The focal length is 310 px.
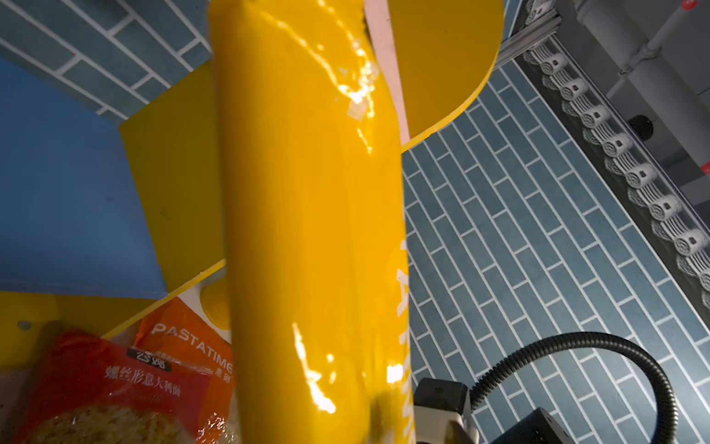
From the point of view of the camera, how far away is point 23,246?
0.215 m

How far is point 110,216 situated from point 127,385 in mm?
153

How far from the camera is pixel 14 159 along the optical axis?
0.801ft

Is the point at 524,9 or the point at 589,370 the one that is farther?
the point at 524,9

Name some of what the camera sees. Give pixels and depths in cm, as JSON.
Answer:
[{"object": "yellow spaghetti pack", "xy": [310, 242], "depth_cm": 5.6}]

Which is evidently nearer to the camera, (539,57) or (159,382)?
(159,382)

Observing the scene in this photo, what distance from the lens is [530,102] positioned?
76.9 centimetres

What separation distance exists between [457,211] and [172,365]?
0.636 meters

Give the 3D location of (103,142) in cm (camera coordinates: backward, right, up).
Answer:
(-34.0, -25.8, 7.5)

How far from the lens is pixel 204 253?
1.005 ft

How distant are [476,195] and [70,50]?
733 millimetres

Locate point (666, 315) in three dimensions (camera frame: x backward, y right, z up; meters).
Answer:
(-0.596, 0.643, -0.180)

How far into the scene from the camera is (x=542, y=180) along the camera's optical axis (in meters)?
0.718

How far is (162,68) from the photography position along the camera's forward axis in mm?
467

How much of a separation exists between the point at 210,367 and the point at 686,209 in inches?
37.38

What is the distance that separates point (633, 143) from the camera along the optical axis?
0.686m

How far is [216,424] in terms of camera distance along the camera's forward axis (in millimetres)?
397

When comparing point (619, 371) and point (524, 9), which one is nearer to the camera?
point (619, 371)
